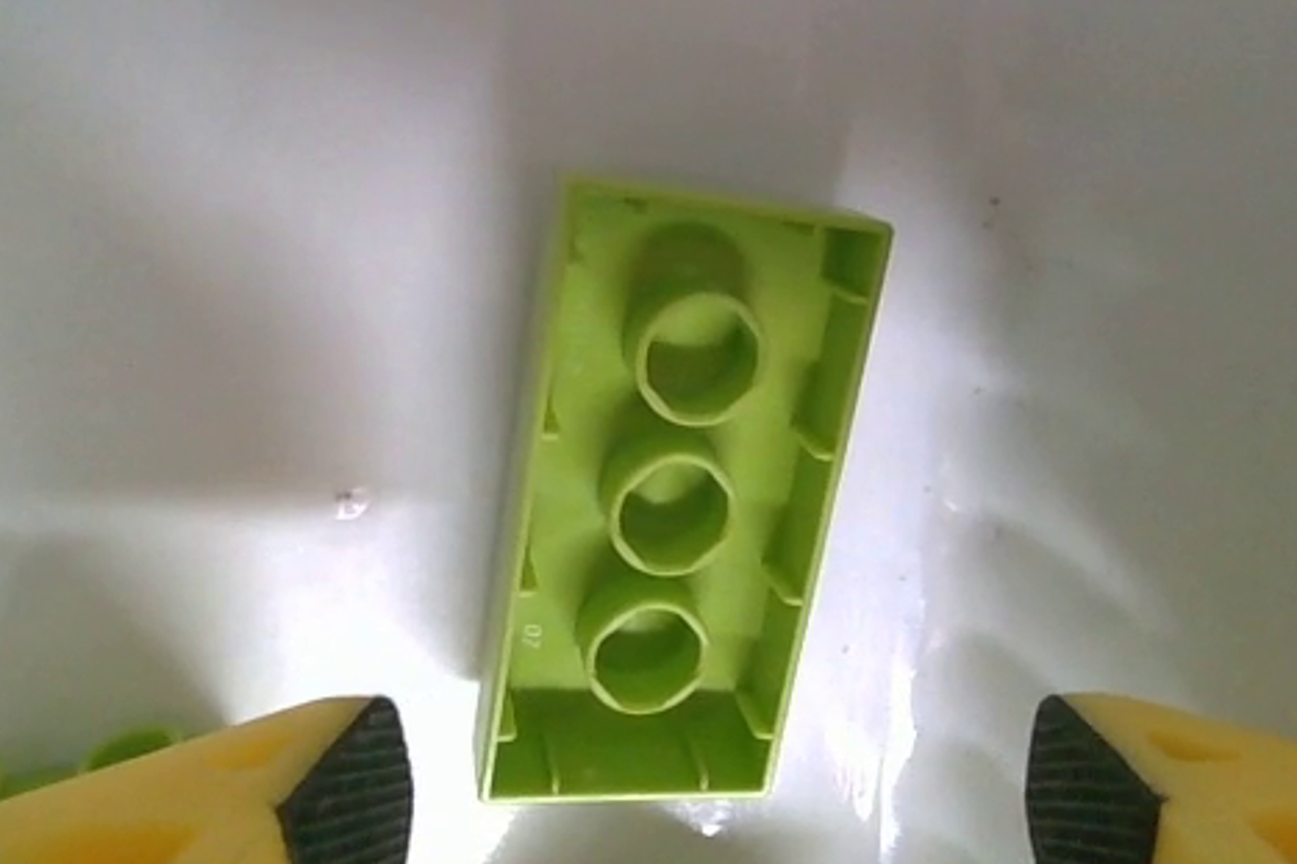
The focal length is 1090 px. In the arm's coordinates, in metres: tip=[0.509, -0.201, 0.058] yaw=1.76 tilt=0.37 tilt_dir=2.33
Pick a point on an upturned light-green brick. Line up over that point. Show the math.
Upturned light-green brick: pixel (679, 487)
Where the gripper would land: (660, 637)
Offset right in the picture ≈ 0.002 m
Offset up in the picture ≈ 0.016 m
Picture right, in the arm's axes = (cos(yaw), sin(yaw)) = (cos(1.76), sin(1.76)) = (-0.188, 0.982)
Picture up, in the arm's axes = (-sin(yaw), cos(yaw)) = (-0.982, -0.188)
Move = offset right × picture right + offset up × picture up = 0.002 × (-0.188, 0.982) + 0.016 × (-0.982, -0.188) = (-0.016, -0.001) m
New position = tip + move = (0.509, -0.201) + (-0.016, -0.001) = (0.493, -0.202) m
Length of the move = √((-0.016)² + (-0.001)²) = 0.016 m
Lined up already (within 0.02 m)? 0.016 < 0.02, so yes
